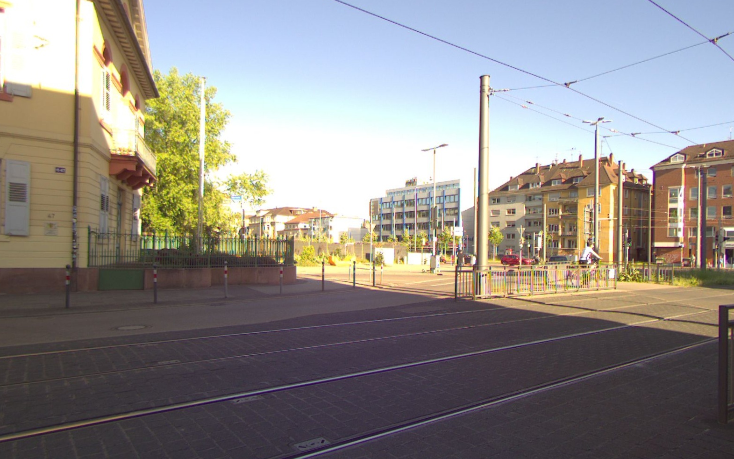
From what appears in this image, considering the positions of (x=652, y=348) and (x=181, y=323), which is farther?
(x=181, y=323)

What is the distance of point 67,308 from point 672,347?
11821 mm

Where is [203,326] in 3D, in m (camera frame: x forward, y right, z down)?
(7.71, -2.81, 1.60)

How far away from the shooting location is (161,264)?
15.0m

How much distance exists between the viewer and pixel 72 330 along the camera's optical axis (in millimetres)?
7506

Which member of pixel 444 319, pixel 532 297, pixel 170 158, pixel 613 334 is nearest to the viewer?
pixel 613 334

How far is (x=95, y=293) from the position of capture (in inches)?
488

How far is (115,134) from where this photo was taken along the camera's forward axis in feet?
56.4

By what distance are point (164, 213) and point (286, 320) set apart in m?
51.2

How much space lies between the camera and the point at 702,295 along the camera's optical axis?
15.3m

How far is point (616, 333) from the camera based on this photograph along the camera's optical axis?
7971 mm

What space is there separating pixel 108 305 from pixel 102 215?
605 cm

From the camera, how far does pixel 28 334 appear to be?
7075 mm

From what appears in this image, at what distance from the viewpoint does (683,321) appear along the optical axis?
9.35 metres

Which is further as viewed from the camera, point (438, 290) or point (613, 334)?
point (438, 290)

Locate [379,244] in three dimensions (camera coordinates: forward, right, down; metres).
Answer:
(55.69, 1.41, 1.78)

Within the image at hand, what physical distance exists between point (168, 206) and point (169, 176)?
499cm

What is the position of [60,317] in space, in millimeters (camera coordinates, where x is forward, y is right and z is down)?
(8866, -6110, 1684)

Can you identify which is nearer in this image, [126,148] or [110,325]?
[110,325]

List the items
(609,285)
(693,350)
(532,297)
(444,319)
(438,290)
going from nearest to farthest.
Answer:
1. (693,350)
2. (444,319)
3. (532,297)
4. (438,290)
5. (609,285)

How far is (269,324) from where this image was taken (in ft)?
26.5

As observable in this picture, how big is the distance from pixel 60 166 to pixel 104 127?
2958 mm

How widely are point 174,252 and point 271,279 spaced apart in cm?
371
